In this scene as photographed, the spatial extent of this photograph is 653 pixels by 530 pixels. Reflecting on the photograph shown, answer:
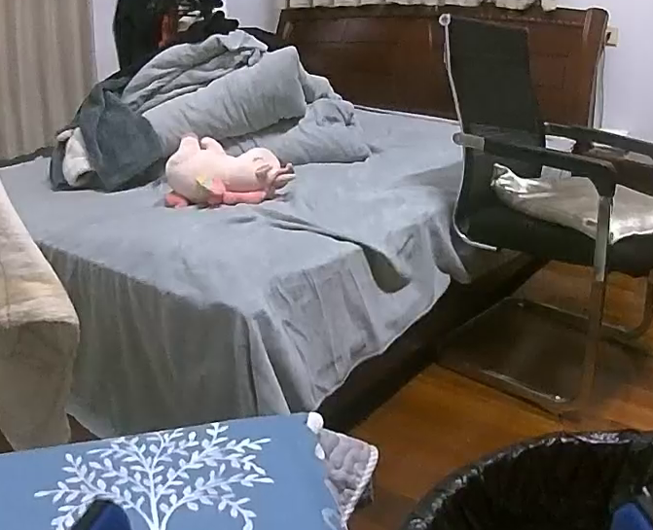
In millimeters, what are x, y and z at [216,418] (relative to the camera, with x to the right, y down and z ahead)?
(-203, 276, 1055)

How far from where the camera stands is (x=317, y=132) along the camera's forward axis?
187.2 cm

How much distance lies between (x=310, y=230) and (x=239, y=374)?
1.207 ft

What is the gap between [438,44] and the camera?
2.784 metres

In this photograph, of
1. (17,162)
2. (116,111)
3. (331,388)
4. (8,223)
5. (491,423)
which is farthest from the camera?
(17,162)

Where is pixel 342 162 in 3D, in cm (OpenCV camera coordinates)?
(4.6, -31.9, 184.8)

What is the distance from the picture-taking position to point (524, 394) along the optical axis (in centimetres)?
143.2

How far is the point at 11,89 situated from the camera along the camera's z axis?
2.524 meters

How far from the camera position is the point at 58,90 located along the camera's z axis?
2.757 metres

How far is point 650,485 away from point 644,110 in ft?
7.867

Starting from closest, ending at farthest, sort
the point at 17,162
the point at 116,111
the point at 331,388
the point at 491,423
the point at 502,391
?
the point at 331,388 < the point at 491,423 < the point at 502,391 < the point at 116,111 < the point at 17,162

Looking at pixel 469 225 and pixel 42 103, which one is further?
pixel 42 103

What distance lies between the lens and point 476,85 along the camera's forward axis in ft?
4.766

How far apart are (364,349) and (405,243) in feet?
0.871

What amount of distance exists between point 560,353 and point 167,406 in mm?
1111

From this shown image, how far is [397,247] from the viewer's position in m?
1.332

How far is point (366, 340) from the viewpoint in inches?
49.73

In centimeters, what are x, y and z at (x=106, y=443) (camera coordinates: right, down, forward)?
(-20.9, 16.1, 51.6)

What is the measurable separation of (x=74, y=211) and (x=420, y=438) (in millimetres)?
1055

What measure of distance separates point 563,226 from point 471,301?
19.10 inches

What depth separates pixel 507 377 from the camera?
1476 mm

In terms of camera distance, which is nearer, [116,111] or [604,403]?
[604,403]

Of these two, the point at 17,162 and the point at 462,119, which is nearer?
the point at 462,119
